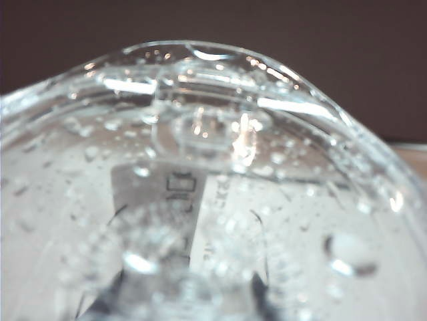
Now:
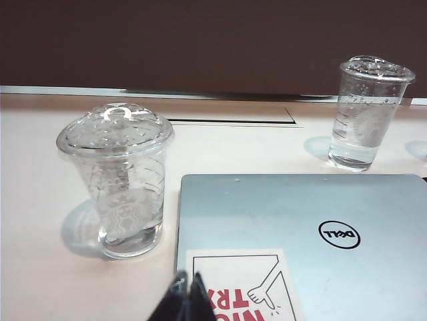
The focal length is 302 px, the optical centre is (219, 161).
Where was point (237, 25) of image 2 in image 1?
[317, 40]
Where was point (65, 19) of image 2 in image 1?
[76, 21]
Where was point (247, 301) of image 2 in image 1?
out of view
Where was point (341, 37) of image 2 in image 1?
out of view
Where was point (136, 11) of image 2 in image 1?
[172, 14]
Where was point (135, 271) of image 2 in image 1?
out of view
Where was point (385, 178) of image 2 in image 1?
out of view
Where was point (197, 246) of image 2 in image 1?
out of view
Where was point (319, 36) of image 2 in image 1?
out of view
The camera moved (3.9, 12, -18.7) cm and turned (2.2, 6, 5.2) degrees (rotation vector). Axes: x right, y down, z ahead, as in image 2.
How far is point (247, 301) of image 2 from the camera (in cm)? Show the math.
Match in image 1: out of view, so can't triangulate
Depth ≈ 24.0 cm
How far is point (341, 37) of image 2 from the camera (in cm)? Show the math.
Match in image 1: out of view, so can't triangulate
Depth ≈ 66.3 cm
